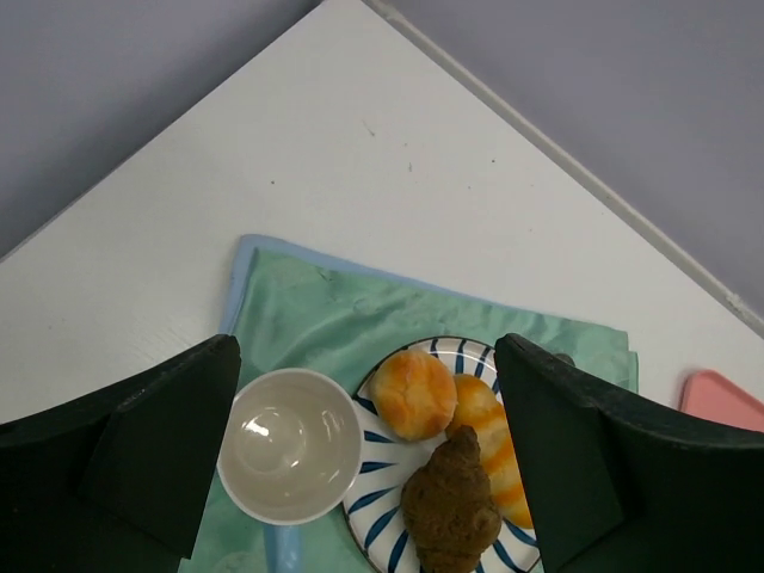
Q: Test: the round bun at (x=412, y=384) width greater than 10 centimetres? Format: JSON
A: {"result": false}
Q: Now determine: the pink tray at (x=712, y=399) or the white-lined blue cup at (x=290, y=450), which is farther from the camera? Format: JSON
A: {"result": "pink tray"}
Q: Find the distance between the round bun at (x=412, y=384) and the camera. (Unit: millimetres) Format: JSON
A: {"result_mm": 343}
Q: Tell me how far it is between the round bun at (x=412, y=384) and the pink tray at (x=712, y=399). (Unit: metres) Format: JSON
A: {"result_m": 0.368}
